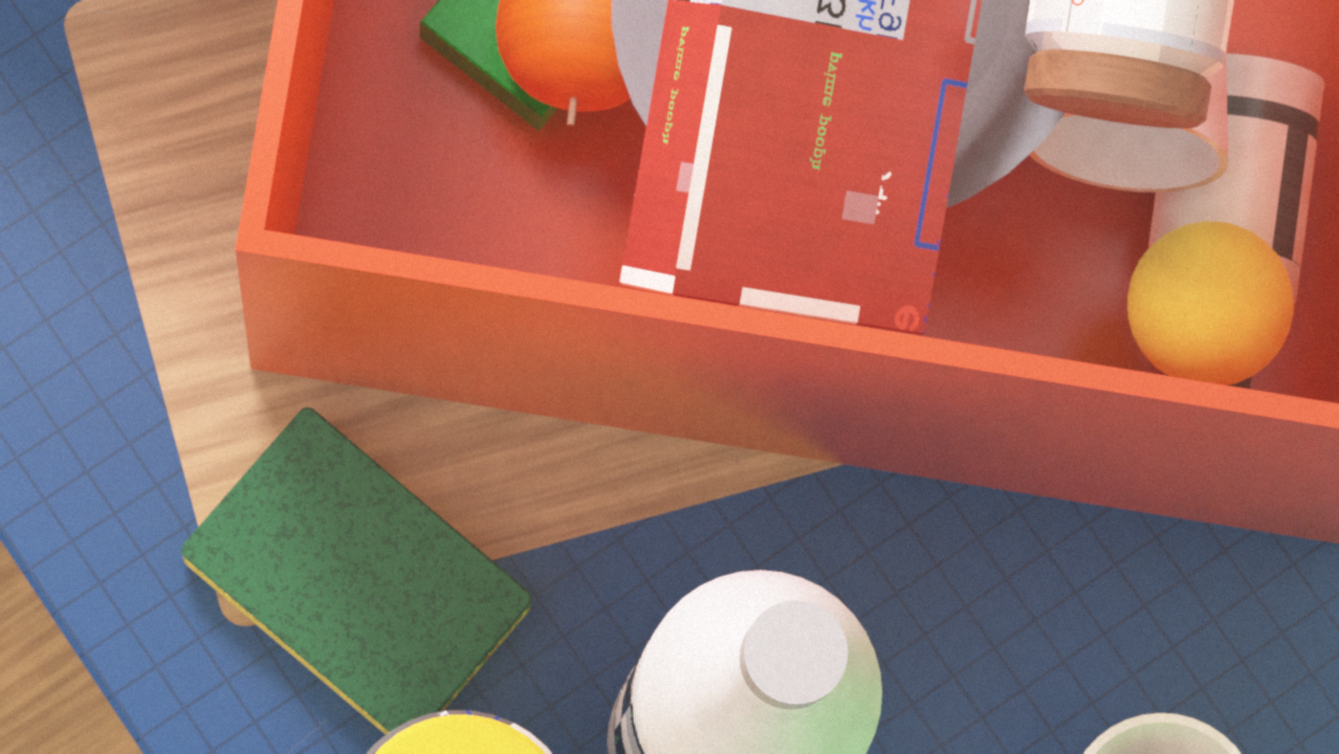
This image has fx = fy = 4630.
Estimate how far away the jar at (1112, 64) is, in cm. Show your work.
True size ~ 6.2 cm
Endpoints: (1028, 64), (1223, 64)
Size in pixels = 1223 - 1028 = 195 px
Distance = focal length * true size / size in pixels = 4630 * 6.2 / 195 = 147.2 cm
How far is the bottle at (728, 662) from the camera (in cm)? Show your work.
True size ~ 7.5 cm
Endpoints: (637, 662), (877, 662)
Size in pixels = 877 - 637 = 240 px
Distance = focal length * true size / size in pixels = 4630 * 7.5 / 240 = 144.7 cm
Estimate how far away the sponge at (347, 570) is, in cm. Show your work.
True size ~ 10.6 cm
Endpoints: (241, 479), (472, 676)
Size in pixels = sqrt((472 - 241)**2 + (676 - 479)**2) = 304 px
Distance = focal length * true size / size in pixels = 4630 * 10.6 / 304 = 161.4 cm
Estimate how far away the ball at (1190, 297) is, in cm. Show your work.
True size ~ 5.6 cm
Endpoints: (1130, 288), (1292, 314)
Size in pixels = sqrt((1292 - 1130)**2 + (314 - 288)**2) = 164 px
Distance = focal length * true size / size in pixels = 4630 * 5.6 / 164 = 158.1 cm
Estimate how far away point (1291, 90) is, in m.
1.627
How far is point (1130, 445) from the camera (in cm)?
152.4
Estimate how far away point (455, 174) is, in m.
1.654
